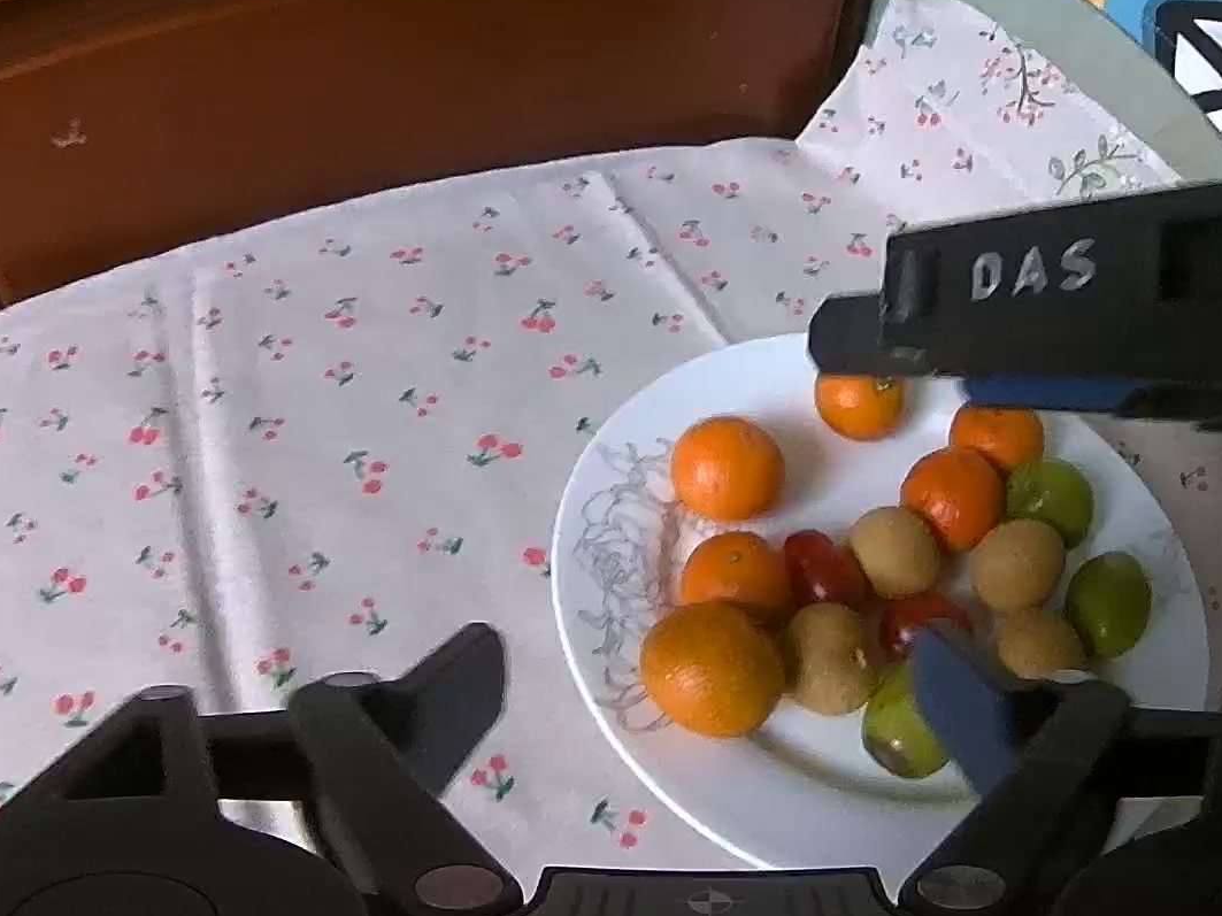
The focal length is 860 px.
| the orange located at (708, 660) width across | 3.4 cm |
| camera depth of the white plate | 20.0 cm |
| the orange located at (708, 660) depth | 19.3 cm |
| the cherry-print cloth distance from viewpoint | 25.4 cm |
